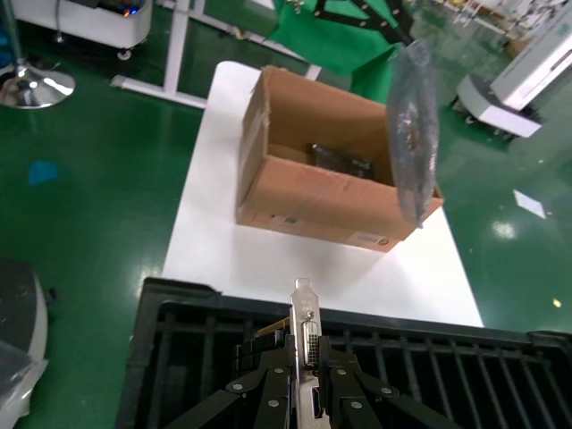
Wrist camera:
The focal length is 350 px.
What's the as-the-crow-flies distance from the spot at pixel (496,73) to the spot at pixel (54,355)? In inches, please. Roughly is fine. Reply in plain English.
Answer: Straight-line distance, the spot at pixel (496,73) to the spot at pixel (54,355): 204 inches.
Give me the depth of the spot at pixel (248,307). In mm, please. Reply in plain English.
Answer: The distance between the lens and the spot at pixel (248,307) is 359 millimeters.
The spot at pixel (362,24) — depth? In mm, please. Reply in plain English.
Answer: Measured from the camera, the spot at pixel (362,24) is 384 millimeters away.
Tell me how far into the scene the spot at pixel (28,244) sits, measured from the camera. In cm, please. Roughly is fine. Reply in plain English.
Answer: The distance from the camera to the spot at pixel (28,244) is 114 centimeters.
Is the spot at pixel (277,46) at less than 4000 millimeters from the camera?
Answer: Yes
